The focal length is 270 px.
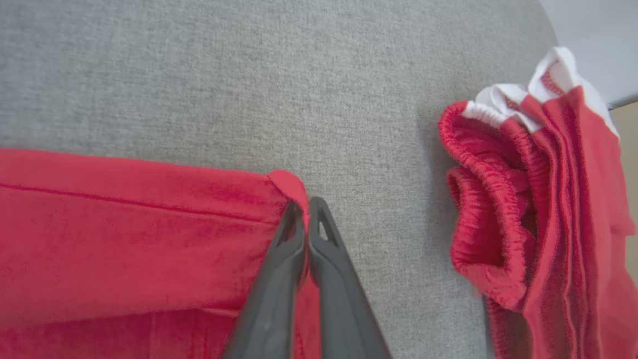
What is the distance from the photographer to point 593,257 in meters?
0.10

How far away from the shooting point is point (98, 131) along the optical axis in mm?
92

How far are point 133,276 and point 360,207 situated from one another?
90 millimetres

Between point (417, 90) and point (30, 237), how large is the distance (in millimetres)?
175

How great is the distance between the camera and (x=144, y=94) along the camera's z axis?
3.95 inches

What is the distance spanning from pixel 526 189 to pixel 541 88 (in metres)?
0.04

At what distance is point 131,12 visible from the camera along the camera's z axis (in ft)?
0.35

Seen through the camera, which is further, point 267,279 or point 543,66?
point 543,66

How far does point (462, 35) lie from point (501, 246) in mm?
147

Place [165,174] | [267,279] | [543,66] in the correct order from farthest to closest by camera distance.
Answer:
[543,66] > [165,174] > [267,279]

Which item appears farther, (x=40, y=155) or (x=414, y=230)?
(x=414, y=230)

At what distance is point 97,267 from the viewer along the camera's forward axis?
0.08 m

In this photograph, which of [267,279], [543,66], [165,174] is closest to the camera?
[267,279]

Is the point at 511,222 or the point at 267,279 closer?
the point at 267,279

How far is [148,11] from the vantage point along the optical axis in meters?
0.11

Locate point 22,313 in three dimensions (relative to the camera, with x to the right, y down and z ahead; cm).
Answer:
(-8.9, 4.0, 7.2)

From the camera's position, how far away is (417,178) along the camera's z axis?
13.7 cm

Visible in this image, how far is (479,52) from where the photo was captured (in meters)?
0.19

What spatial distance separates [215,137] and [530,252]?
0.456 ft

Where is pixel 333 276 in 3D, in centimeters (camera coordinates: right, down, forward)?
(0.4, 2.6, 7.0)

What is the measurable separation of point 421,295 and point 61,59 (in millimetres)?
173

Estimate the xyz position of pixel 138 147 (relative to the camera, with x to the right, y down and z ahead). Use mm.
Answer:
(-64, -11, 95)

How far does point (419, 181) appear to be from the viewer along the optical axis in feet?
0.45
